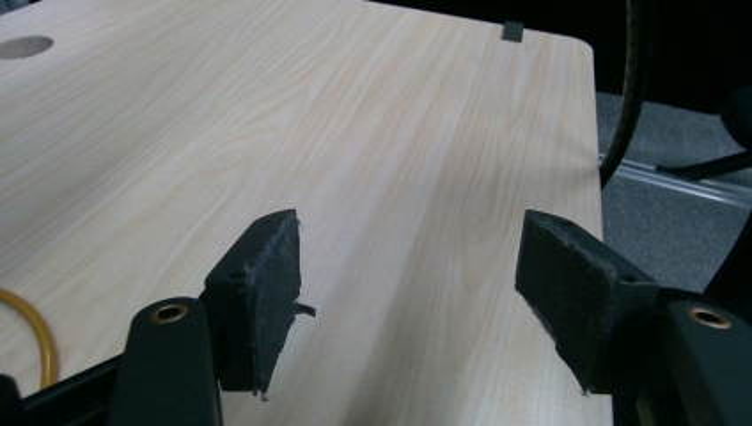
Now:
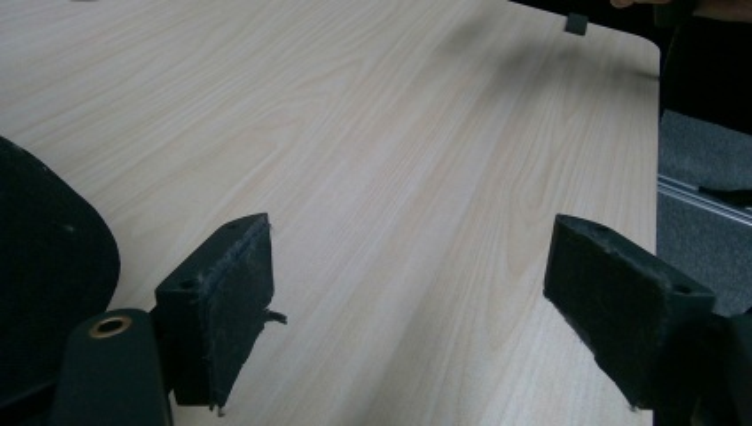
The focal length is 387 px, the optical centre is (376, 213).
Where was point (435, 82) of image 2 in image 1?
[380, 105]
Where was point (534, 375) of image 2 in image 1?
[497, 391]
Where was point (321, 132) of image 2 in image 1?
[270, 169]
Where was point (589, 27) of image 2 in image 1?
[525, 33]
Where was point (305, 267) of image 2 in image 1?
hidden
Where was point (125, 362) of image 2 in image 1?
on the gripper
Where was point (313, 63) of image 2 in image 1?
[257, 98]
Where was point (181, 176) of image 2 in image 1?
[129, 233]
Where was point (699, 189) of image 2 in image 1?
[657, 168]
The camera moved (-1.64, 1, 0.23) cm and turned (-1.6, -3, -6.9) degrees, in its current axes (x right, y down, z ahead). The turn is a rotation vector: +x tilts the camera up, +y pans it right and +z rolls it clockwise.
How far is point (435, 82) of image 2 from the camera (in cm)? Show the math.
Same point in image 1: (380, 105)
Lens distortion: small
With the camera's turn undone = (380, 105) rotated by (1.6, 3, 6.9) degrees = (414, 95)
Disparity in x = 414 − 435 = -21 px
Pixels from centre = 414 − 376 = 38 px
Depth = (focal length × move right − pixels from centre × move ahead) ÷ disparity = (387 × (-1.64) − 38 × 0.23) ÷ (-21) = (-634.68 − 8.74) ÷ (-21) = -643.42 ÷ (-21) = 30.6 cm
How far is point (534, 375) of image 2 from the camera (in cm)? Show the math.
Same point in image 1: (497, 391)
Lens distortion: small
With the camera's turn undone = (497, 391) rotated by (1.6, 3, 6.9) degrees = (496, 395)
Disparity in x = 496 − 534 = -38 px
Pixels from centre = 496 − 376 = 120 px
Depth = (focal length × move right − pixels from centre × move ahead) ÷ disparity = (387 × (-1.64) − 120 × 0.23) ÷ (-38) = (-634.68 − 27.6) ÷ (-38) = -662.28 ÷ (-38) = 17.4 cm
